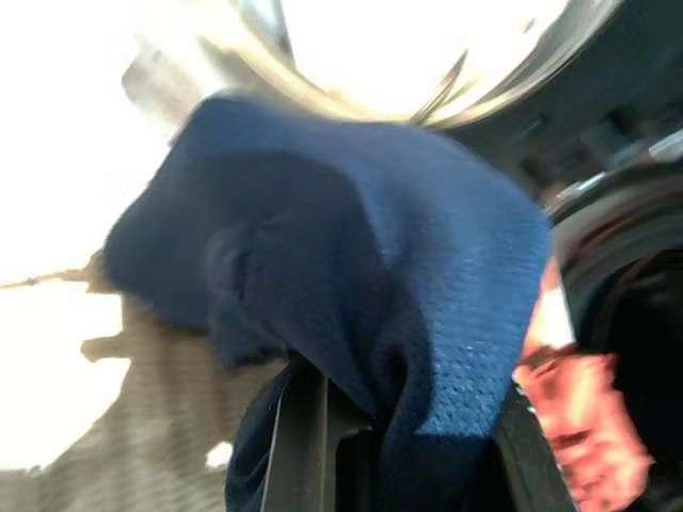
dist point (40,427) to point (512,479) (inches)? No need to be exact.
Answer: 8 in
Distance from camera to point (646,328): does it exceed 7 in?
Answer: Yes
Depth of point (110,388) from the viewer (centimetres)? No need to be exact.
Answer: 20 cm
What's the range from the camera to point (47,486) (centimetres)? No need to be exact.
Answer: 19 cm
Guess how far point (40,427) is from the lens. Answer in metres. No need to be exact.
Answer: 0.19 m
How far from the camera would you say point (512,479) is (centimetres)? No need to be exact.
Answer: 7 cm
